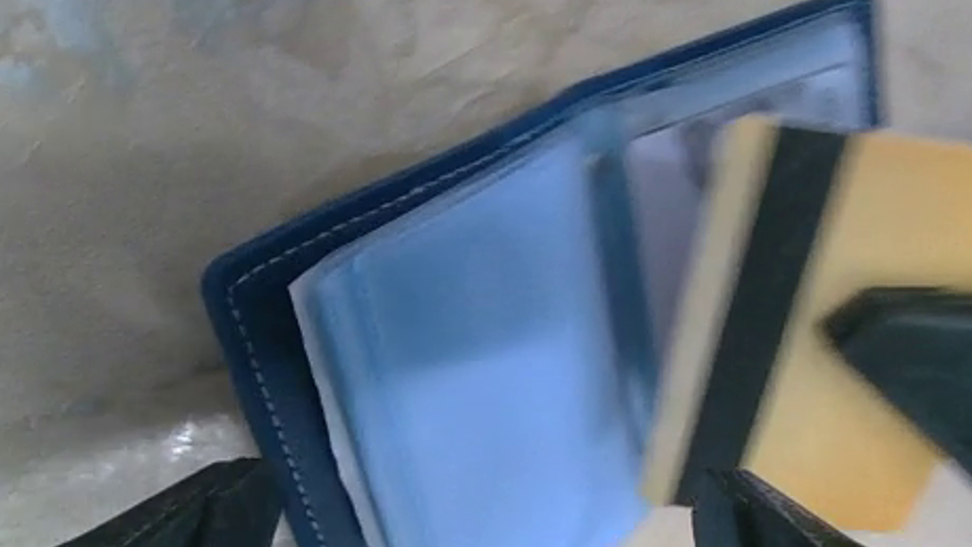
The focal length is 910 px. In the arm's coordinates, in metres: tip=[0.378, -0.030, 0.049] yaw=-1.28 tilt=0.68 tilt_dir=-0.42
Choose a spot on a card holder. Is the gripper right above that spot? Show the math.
Card holder: pixel (419, 311)
Spot straight below the gripper: (450, 452)
Gap right in the image ≈ -0.005 m
Gap up in the image ≈ 0.028 m
Image right, in the arm's axes = (cos(yaw), sin(yaw)) = (cos(-1.28), sin(-1.28)) = (0.287, -0.958)
Image up, in the arm's axes = (-sin(yaw), cos(yaw)) = (0.958, 0.287)
Move = gap right × image right + gap up × image up = -0.005 × (0.287, -0.958) + 0.028 × (0.958, 0.287) = (0.025, 0.013) m
New position = tip + move = (0.378, -0.030) + (0.025, 0.013) = (0.403, -0.017) m
Length of the move = √(0.025² + 0.013²) = 0.028 m
Lined up (within 0.02 m)? 0.028 ≥ 0.02, so no
